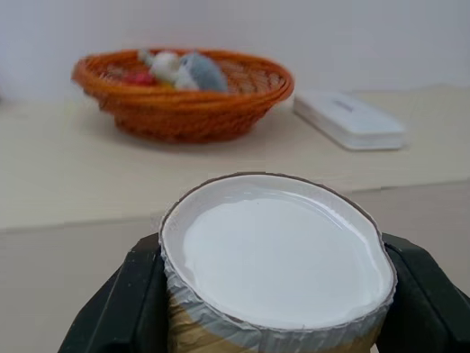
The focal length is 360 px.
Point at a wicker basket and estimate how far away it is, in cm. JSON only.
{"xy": [161, 113], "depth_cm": 38.9}
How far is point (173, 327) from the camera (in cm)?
7.6
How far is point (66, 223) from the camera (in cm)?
28.4
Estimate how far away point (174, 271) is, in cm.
7.4
